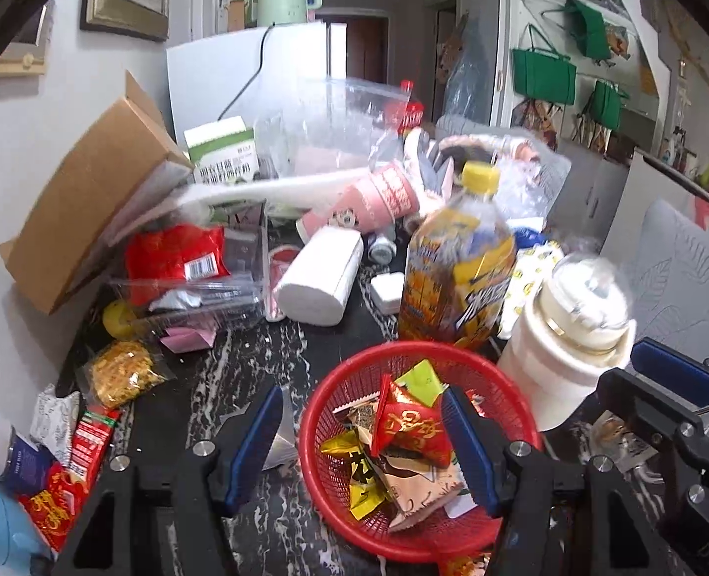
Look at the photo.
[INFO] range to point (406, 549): 127 millimetres.
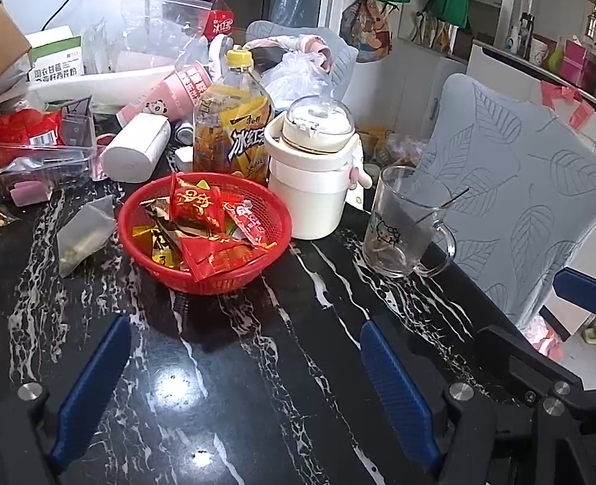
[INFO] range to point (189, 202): 328 millimetres.
